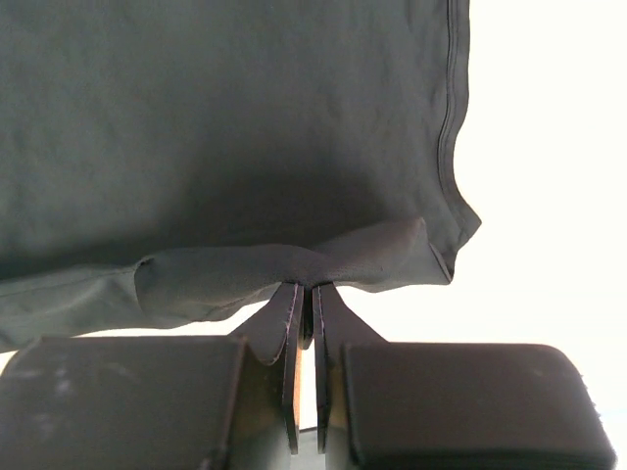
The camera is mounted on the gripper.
Q: Camera-to-point (146, 180) range, in cm? Just the number.
A: 24
Q: Point (564, 221) is how far from the camera, in cm? Just the number.
A: 31
Q: Find the depth of point (423, 271). In cm, please. Just the number.
A: 28
